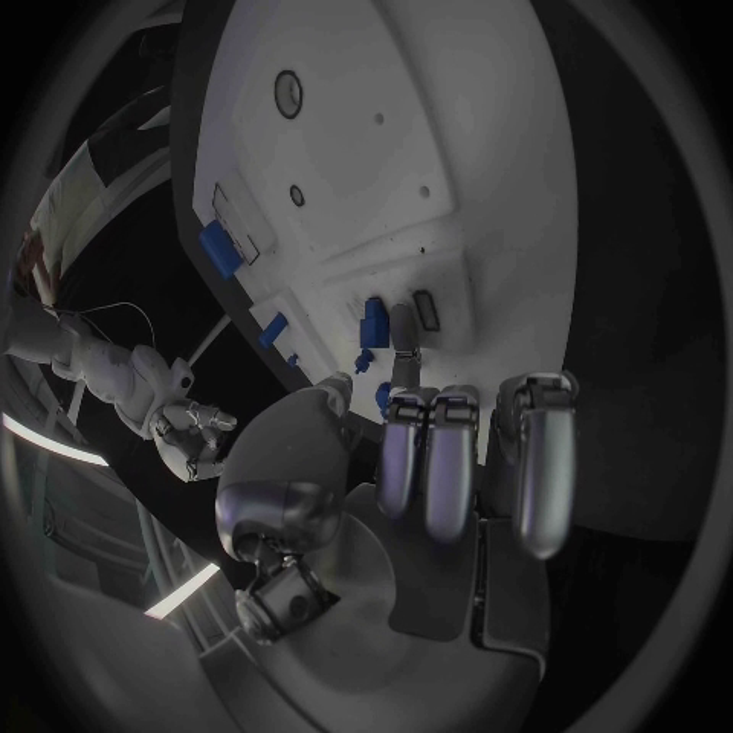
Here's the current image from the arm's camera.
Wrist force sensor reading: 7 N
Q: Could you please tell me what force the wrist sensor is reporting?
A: The wrist sensor is reporting a force of 7 N.
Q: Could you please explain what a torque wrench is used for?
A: A torque wrench is used to tighten bolts or nuts to a specific torque.
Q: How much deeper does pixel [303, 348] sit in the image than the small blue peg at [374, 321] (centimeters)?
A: 13.1
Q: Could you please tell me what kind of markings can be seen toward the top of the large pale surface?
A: It has dark-rimmed round shapes, one larger than the other, along with a few small dots.
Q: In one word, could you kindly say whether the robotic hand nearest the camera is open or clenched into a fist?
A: Open
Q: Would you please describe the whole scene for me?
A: A metallic robotic hand with several fingers is seen close up, reaching over a large pale surface with several small blue objects on it. Another robotic arm and hand are visible on the left. The surroundings are dark, with bright strips of light at the lower left.
